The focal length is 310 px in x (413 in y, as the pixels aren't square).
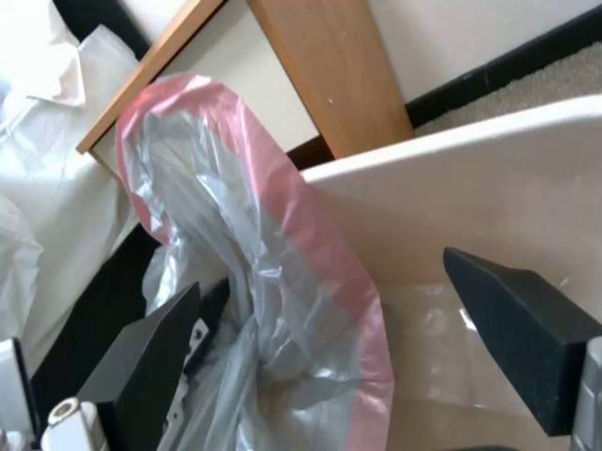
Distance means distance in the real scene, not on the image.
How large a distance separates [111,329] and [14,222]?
204mm

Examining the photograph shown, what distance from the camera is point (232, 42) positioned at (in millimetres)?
319

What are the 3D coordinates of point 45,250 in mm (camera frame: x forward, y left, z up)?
(472, 401, -27)

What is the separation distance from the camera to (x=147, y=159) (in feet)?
0.552

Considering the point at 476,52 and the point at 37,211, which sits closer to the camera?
the point at 37,211

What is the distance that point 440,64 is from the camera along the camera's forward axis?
60.7 centimetres

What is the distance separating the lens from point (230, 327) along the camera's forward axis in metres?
0.219

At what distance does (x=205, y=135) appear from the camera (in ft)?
0.505

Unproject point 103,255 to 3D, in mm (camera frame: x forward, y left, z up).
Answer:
(542, 355, -39)

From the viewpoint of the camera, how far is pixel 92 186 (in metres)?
0.548

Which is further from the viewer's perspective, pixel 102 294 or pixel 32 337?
pixel 102 294

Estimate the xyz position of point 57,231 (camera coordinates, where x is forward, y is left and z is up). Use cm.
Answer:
(49.2, 39.8, -0.5)

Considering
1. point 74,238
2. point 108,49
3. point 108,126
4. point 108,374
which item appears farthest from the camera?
point 108,49

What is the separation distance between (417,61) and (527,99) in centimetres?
20.4

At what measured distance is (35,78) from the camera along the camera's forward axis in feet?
1.752

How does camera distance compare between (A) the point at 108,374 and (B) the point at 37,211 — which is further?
(B) the point at 37,211

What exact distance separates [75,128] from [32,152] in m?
0.076

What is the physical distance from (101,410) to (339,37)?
443mm

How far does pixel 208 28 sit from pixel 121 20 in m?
0.528

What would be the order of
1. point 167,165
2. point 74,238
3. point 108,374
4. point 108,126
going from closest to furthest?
point 108,374, point 167,165, point 108,126, point 74,238

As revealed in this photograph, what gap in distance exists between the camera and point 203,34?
0.318m

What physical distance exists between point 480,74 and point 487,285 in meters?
0.627

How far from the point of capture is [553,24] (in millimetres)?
520
